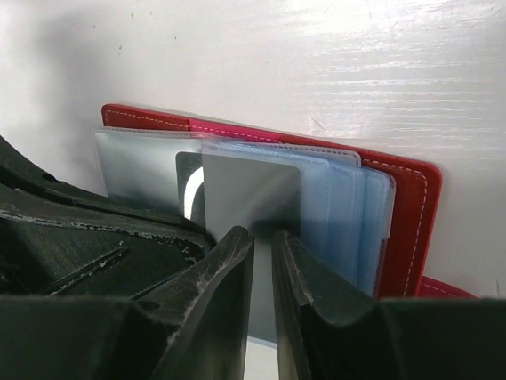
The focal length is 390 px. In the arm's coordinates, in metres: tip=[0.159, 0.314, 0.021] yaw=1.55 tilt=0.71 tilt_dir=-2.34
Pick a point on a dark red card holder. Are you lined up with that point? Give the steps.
Dark red card holder: at (401, 283)
Where the gripper would land if it went straight down: (268, 231)
Error right in the picture ≈ 0.052 m
Error up in the picture ≈ -0.008 m
Picture right, in the arm's axes = (cos(yaw), sin(yaw)) = (cos(1.55), sin(1.55)) = (0.021, 1.000)
Picture up, in the arm's axes = (-sin(yaw), cos(yaw)) = (-1.000, 0.021)
Move = error right × picture right + error up × picture up = 0.052 × (0.021, 1.000) + (-0.008) × (-1.000, 0.021) = (0.009, 0.052) m
New position = tip + move = (0.159, 0.314) + (0.009, 0.052) = (0.168, 0.366) m
Length of the move = √(0.009² + 0.052²) = 0.053 m
Lined up (within 0.02 m)? 0.053 ≥ 0.02, so no
